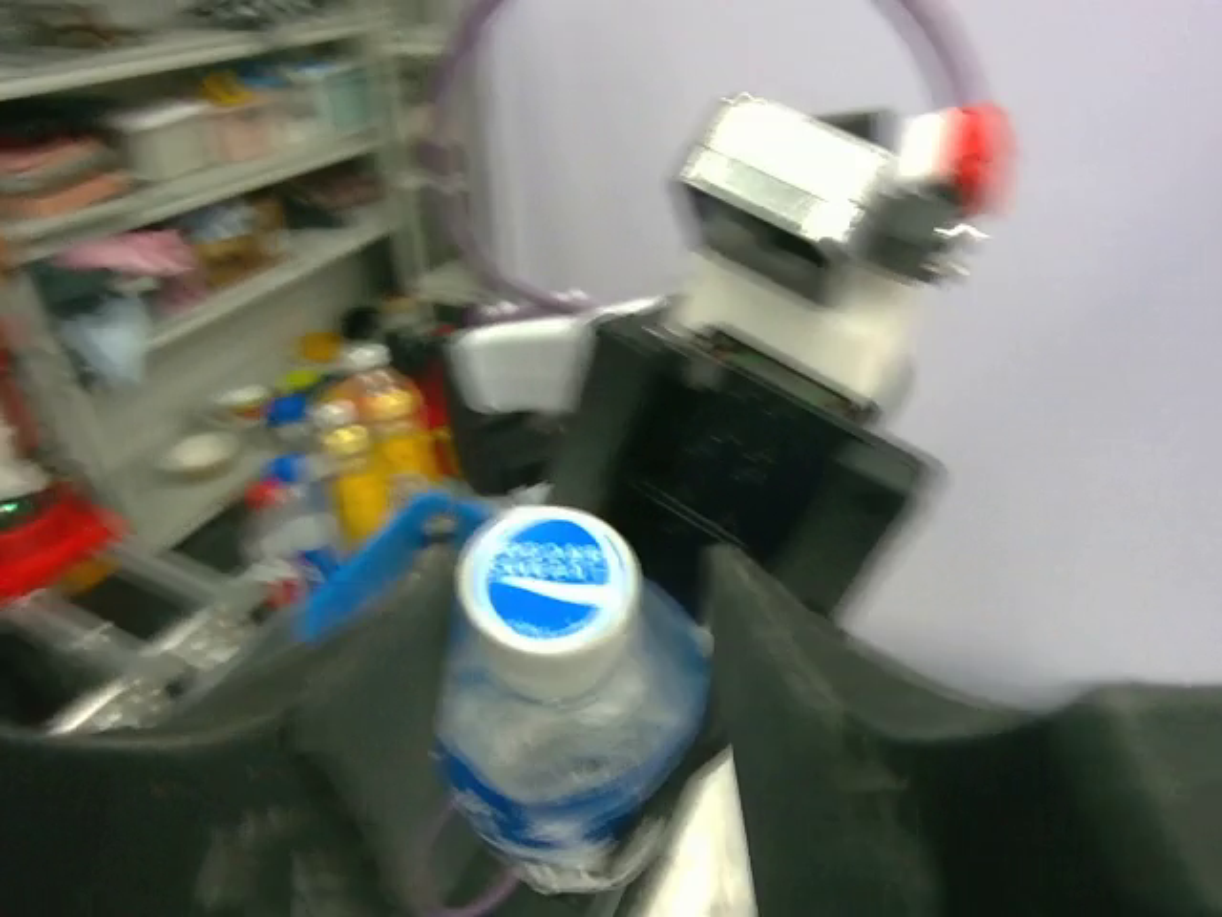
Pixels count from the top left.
Query: Using a camera-centered coordinate system with x forward, y left, z up, where is the pocari bottle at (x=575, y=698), in centimetres?
Result: [14.4, 0.8, -4.5]
